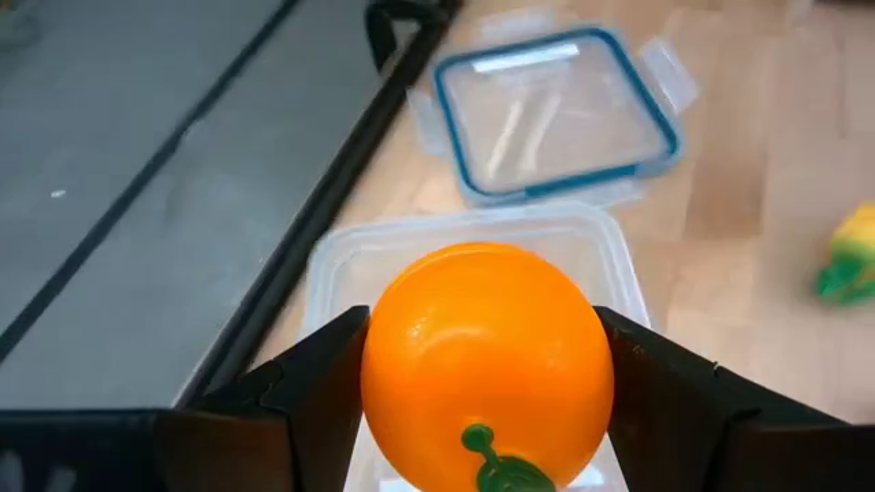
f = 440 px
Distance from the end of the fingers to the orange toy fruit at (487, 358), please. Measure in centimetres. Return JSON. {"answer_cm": 3.2}
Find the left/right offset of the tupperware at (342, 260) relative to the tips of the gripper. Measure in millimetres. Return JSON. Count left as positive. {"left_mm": 68}
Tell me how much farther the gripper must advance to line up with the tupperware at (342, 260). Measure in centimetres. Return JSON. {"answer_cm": 14.2}
